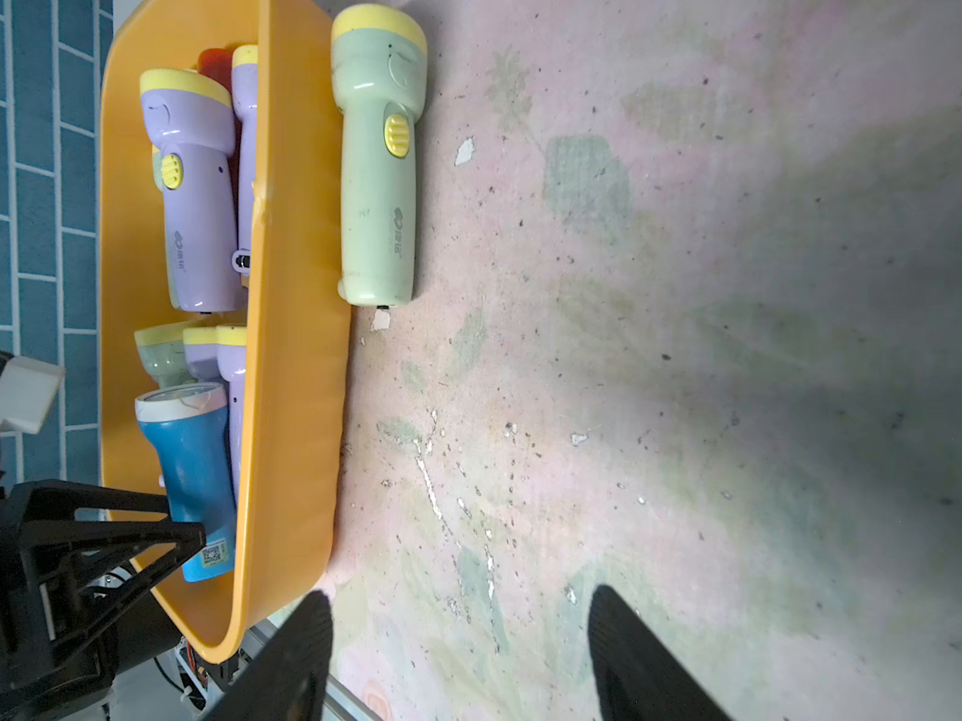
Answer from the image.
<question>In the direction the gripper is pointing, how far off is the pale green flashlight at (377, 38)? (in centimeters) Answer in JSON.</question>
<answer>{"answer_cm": 16.0}</answer>
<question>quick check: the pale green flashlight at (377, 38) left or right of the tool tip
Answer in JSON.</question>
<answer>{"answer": "left"}</answer>
